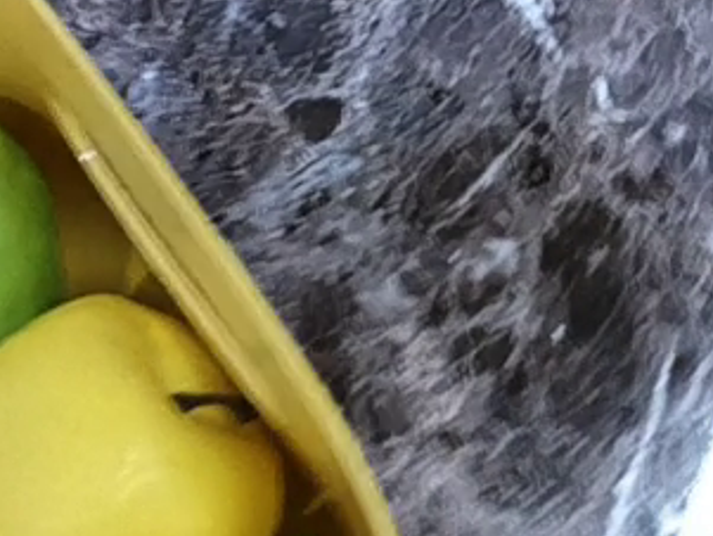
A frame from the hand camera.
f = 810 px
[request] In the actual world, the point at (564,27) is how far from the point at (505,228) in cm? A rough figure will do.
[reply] 7
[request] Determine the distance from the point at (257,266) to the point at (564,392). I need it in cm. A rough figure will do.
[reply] 9
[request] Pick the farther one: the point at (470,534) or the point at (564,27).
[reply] point at (564,27)
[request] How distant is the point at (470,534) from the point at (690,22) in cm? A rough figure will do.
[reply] 18
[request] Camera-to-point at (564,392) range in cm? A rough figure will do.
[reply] 22
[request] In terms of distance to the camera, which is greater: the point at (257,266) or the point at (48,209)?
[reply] point at (257,266)
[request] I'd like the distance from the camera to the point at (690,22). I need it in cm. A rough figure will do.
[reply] 24
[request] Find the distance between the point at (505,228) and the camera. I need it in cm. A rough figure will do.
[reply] 23
